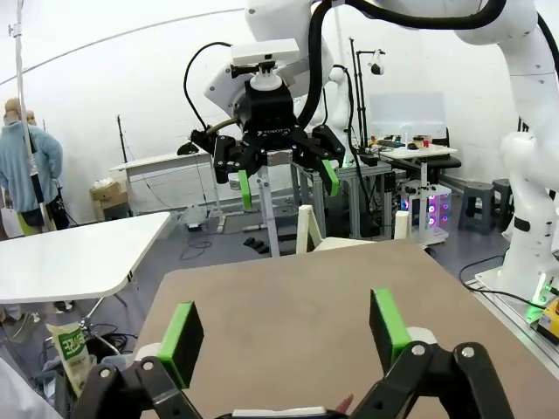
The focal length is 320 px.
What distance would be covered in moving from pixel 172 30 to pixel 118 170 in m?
1.925

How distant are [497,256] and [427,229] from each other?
0.699 m

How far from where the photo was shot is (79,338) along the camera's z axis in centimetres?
134.1

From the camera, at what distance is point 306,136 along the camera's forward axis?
373 millimetres

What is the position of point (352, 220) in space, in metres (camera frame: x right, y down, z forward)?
(0.555, 0.041, 2.417)

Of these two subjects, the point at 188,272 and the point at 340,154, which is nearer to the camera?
the point at 340,154

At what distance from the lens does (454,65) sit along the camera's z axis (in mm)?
3033

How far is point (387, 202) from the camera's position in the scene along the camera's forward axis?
2.504 m

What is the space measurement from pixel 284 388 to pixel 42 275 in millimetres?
825

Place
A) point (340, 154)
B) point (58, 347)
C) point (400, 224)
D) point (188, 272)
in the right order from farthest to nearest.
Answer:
point (58, 347) → point (400, 224) → point (188, 272) → point (340, 154)

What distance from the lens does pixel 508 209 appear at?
2565 mm

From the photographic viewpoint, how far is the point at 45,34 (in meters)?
3.068

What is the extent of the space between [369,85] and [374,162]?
1838 millimetres

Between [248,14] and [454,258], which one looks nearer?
[248,14]

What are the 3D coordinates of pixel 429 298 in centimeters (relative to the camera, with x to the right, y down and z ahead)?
(26.6, 15.0, 51.2)

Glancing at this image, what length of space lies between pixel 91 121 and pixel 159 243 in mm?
1918

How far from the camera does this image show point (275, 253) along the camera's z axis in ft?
7.859

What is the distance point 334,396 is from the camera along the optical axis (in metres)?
0.353

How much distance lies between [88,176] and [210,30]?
8.208ft

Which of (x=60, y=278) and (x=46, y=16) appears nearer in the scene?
(x=60, y=278)

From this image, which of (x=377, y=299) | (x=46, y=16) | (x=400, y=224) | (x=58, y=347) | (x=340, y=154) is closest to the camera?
(x=377, y=299)

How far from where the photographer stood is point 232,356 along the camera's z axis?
0.443 m

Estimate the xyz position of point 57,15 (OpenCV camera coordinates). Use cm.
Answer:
(-317.8, -284.1, 301.2)
